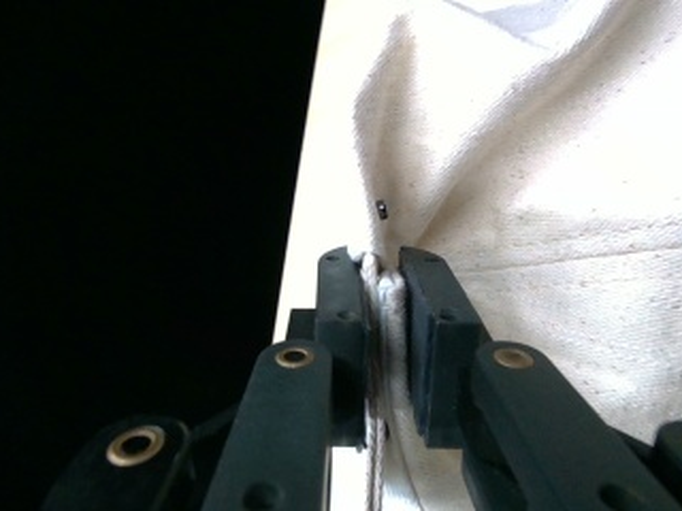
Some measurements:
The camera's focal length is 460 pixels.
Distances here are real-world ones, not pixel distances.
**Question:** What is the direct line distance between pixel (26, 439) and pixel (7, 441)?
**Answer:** 32 millimetres

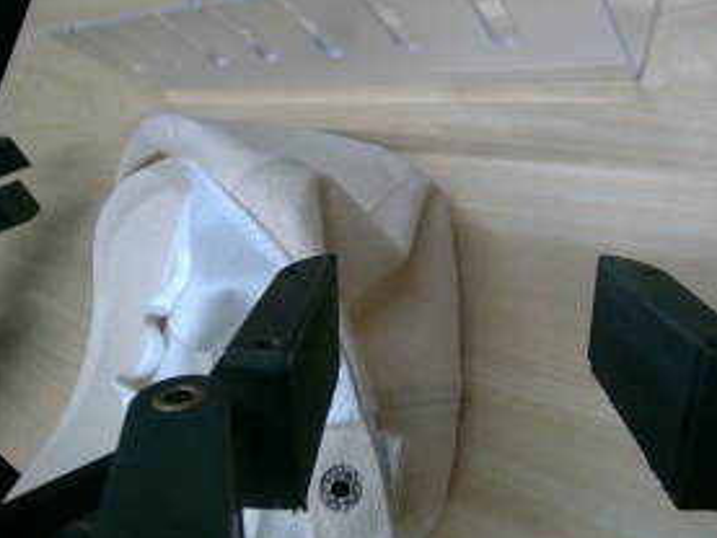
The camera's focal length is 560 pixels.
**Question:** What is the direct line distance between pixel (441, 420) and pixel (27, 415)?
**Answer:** 311 millimetres

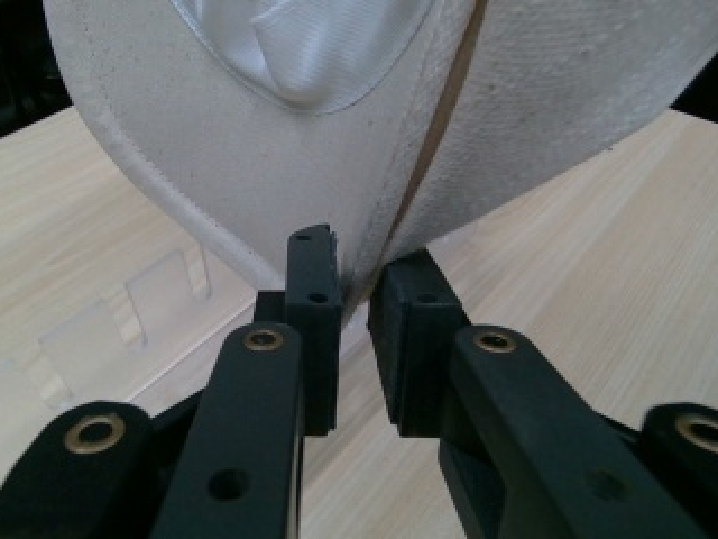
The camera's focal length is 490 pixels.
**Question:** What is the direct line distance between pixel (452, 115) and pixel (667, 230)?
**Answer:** 305 millimetres

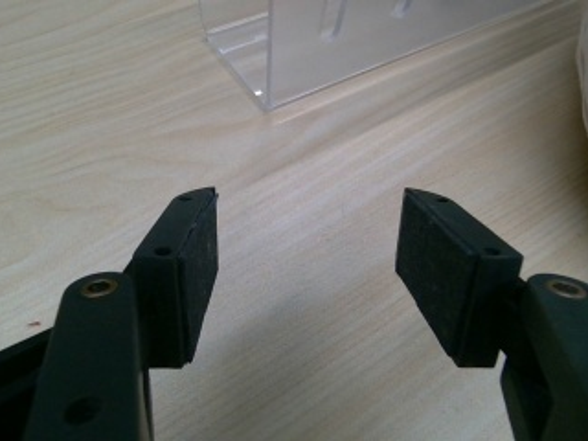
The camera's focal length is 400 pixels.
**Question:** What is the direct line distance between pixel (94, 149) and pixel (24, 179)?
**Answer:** 29 millimetres

